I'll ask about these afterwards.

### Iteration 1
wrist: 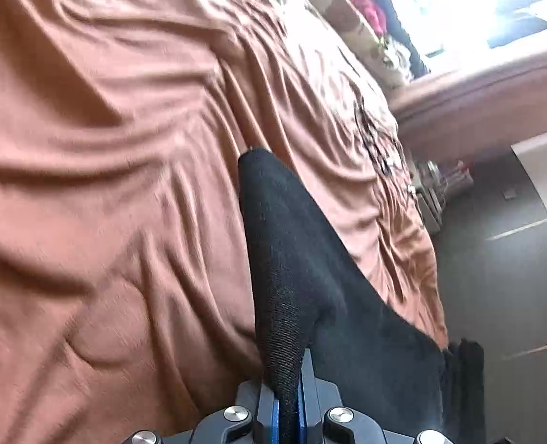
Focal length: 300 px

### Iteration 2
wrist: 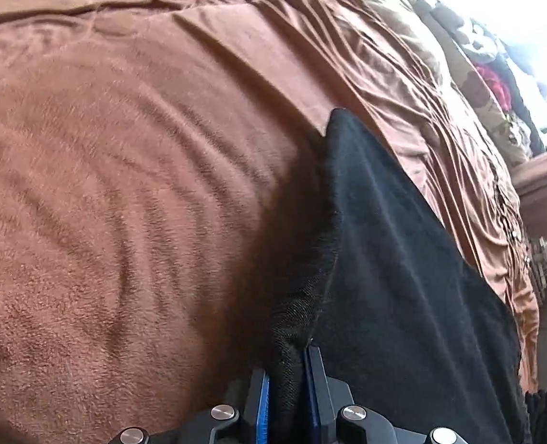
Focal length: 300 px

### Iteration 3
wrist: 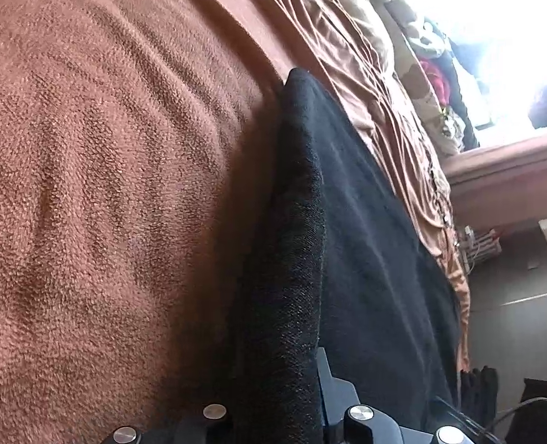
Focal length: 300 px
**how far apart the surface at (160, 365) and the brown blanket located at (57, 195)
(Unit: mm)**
68 millimetres

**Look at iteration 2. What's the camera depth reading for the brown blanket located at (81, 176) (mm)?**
138 millimetres

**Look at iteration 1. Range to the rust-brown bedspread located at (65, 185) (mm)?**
150 millimetres

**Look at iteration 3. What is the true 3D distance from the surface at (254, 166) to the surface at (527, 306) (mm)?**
2042 millimetres

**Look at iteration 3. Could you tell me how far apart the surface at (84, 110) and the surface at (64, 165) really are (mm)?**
29 millimetres

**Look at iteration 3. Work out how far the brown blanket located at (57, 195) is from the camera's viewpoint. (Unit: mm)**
77 millimetres

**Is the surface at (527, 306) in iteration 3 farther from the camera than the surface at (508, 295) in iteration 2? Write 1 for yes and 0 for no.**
1

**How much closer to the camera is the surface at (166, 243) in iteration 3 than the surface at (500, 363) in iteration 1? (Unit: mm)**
935 millimetres

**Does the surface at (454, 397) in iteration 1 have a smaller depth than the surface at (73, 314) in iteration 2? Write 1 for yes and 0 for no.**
0

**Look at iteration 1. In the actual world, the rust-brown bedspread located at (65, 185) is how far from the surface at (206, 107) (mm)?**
184 millimetres

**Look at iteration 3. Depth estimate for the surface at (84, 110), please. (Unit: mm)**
95 millimetres

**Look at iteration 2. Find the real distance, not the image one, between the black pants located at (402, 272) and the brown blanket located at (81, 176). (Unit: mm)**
221 millimetres

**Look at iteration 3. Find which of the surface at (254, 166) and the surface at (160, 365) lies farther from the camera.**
The surface at (254, 166)

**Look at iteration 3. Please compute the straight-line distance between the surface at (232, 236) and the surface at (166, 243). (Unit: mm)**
38 millimetres

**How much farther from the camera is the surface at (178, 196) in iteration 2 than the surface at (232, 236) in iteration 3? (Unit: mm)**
29 millimetres

